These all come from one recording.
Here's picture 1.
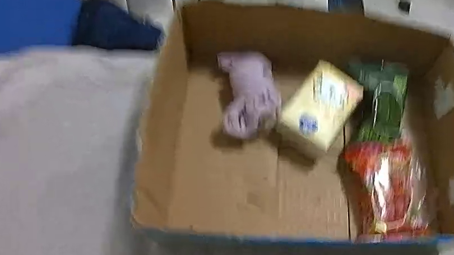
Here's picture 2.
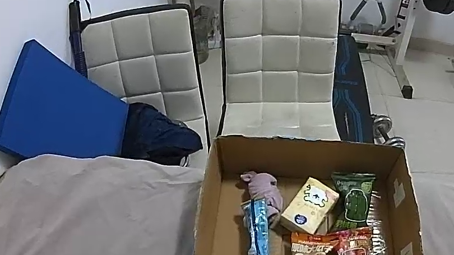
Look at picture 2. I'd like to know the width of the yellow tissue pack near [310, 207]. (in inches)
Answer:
3.0in.
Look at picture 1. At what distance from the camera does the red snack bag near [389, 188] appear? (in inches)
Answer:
15.1in.
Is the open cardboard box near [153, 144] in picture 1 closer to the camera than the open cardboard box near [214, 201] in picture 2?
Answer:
Yes.
